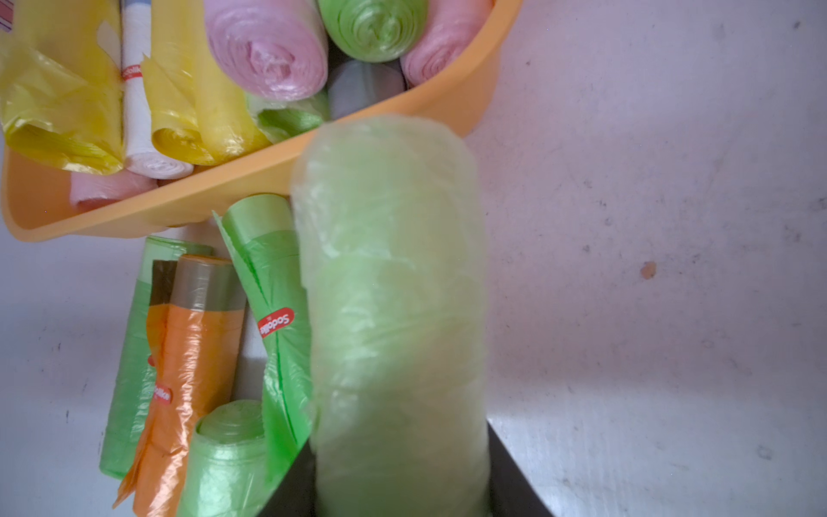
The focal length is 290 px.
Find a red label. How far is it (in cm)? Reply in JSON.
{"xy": [274, 322], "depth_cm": 15.7}
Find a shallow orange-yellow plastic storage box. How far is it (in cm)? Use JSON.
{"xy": [452, 99], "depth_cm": 11.2}
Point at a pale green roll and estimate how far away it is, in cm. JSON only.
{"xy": [386, 194], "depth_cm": 6.6}
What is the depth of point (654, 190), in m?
0.139
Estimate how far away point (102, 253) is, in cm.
28.3
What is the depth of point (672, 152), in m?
0.138
